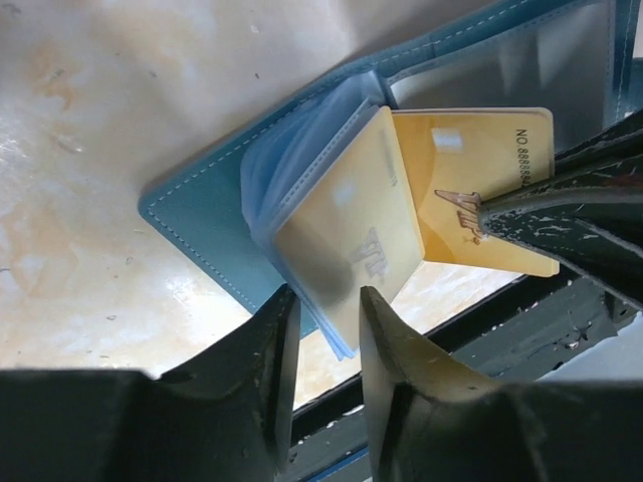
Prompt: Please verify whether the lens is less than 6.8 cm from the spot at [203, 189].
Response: no

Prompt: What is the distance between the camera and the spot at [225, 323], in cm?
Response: 18.5 cm

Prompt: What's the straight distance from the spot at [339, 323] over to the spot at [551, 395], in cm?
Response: 12.8 cm

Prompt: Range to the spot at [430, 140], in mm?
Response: 133 mm

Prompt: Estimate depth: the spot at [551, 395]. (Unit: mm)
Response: 32 mm

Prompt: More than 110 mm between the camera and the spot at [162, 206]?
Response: yes

